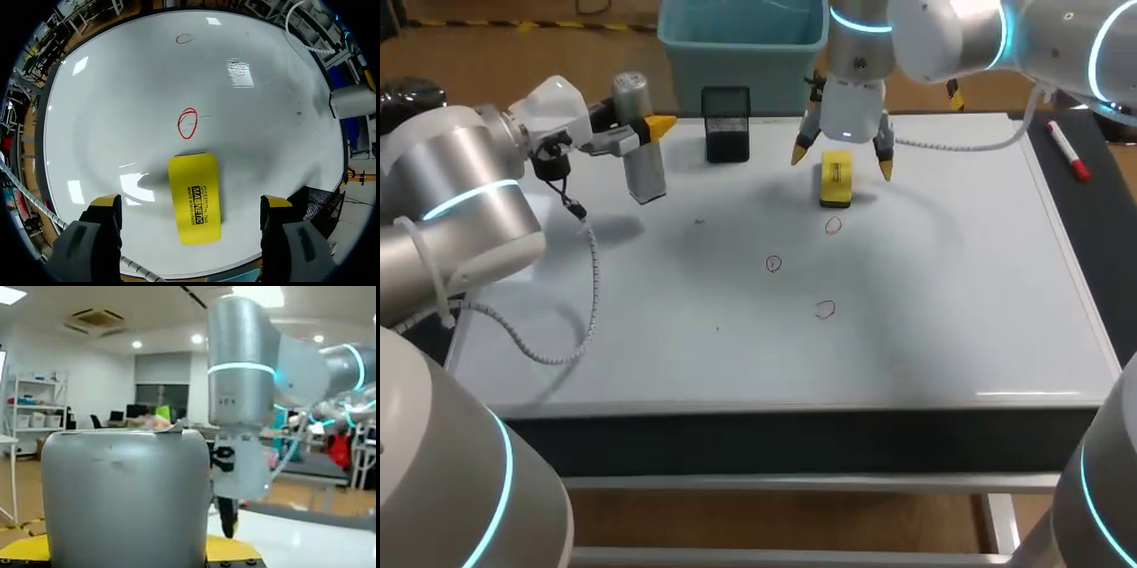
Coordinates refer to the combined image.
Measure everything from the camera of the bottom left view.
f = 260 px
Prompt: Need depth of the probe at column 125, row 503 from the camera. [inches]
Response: 2.5 inches.

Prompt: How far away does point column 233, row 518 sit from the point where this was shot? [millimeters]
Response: 395 millimeters.

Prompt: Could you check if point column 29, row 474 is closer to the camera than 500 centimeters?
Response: Yes.

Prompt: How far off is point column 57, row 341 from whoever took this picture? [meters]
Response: 4.544 meters.

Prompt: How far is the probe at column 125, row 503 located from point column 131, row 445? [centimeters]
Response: 1.6 centimeters.

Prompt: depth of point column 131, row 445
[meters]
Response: 0.067 meters.

